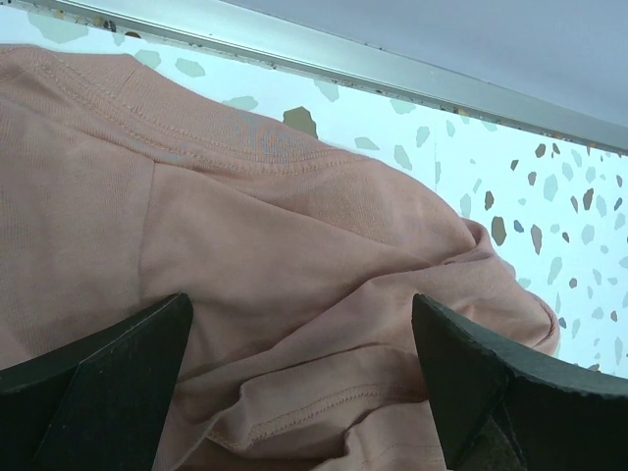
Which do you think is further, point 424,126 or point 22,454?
point 424,126

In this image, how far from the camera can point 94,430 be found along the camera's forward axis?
0.08 metres

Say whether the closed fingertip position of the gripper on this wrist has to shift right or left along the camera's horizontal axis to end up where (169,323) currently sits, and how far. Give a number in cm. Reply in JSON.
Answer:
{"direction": "left", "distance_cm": 4.2}

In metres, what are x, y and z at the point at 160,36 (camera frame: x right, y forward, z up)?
(-0.064, 0.151, 0.081)

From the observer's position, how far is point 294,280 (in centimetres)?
15.9

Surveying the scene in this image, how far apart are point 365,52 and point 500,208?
0.13m

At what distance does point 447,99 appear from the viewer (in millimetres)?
228

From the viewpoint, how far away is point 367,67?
0.653ft

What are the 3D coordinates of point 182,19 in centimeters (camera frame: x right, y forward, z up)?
(-5.6, 15.4, 9.0)

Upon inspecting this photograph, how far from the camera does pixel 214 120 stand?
150 millimetres

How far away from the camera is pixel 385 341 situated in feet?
0.54

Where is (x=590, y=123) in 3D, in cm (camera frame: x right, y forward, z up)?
(21.2, 29.7, 9.1)

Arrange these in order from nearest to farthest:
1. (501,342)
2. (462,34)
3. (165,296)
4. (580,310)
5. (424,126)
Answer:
(501,342)
(165,296)
(462,34)
(424,126)
(580,310)

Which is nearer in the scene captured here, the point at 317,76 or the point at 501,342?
the point at 501,342

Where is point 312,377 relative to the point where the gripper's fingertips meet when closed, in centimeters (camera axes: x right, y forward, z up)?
(0.5, 0.8, -3.2)

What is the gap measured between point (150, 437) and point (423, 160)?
180mm

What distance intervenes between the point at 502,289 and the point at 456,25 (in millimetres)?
129

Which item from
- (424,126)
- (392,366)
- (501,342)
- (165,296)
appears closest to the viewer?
(501,342)

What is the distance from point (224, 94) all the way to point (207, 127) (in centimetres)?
2.2

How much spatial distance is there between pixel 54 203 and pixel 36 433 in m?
0.08

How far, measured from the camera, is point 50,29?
0.13 meters

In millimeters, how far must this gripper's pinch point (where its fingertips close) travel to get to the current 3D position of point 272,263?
20

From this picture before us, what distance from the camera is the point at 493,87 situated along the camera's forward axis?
0.797 feet

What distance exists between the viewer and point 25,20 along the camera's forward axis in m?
0.13

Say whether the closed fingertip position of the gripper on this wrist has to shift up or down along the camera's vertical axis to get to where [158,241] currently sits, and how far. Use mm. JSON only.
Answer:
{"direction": "up", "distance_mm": 23}

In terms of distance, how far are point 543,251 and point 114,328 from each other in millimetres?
267

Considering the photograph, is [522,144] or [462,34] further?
[522,144]
